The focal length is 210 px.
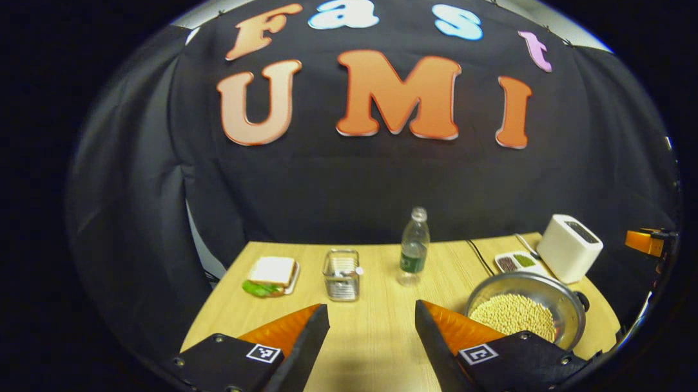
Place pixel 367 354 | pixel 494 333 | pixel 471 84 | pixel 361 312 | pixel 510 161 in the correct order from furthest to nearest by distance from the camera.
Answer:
pixel 510 161 > pixel 471 84 > pixel 361 312 > pixel 367 354 > pixel 494 333

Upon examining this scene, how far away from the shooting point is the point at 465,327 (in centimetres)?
8.1

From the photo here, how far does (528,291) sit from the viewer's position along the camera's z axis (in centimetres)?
24.8

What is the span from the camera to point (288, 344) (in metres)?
0.08

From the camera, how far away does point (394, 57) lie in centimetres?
43.3

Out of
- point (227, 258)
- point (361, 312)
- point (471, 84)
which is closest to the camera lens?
point (361, 312)

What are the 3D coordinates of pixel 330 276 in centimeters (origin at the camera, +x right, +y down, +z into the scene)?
(-4.0, 18.7, 39.3)

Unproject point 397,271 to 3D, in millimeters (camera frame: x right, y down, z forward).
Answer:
(118, 211, 467)

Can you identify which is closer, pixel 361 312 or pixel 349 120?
pixel 361 312

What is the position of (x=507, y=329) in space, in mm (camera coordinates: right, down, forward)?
(264, 258, 198)

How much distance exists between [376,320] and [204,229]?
2.681 feet

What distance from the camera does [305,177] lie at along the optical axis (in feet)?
2.14

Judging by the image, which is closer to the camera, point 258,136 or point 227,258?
point 258,136

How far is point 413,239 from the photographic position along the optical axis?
15.93 inches

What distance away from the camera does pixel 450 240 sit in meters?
0.70

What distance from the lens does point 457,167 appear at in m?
0.58

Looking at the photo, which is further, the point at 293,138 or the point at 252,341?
the point at 293,138

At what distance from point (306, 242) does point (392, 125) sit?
57.4 centimetres

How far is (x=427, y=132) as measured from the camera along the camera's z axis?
539 mm

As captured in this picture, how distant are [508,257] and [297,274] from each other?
593mm

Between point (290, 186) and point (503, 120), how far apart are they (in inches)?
29.32

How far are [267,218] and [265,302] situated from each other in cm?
40.6

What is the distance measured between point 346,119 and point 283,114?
19.1 cm
